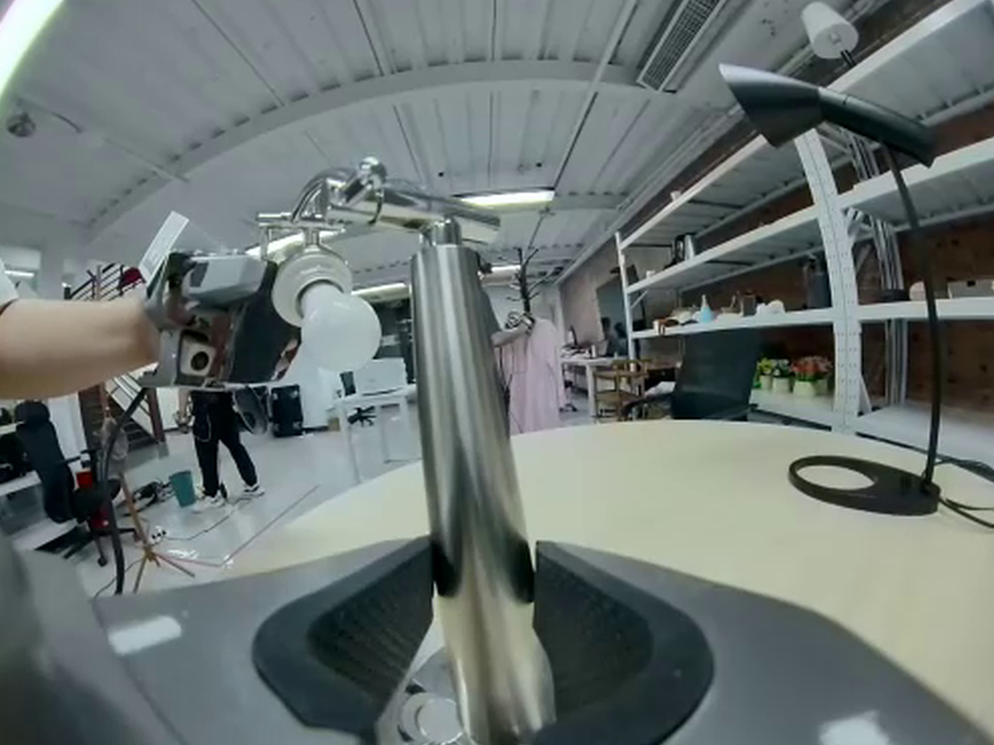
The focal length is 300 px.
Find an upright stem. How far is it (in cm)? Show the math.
Position in the image: (474, 474)
Opposite edges: (427, 497), (516, 483)
Span in the image = sqrt((516 - 427)**2 + (497 - 483)**2) = 90 px
Physical span ~ 2.7 cm
Distance from the camera = focal length * physical span / span in the image = 300 * 2.7 / 90 = 9.0 cm
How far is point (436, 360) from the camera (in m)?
0.071
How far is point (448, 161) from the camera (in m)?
2.426
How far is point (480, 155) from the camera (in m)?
2.384
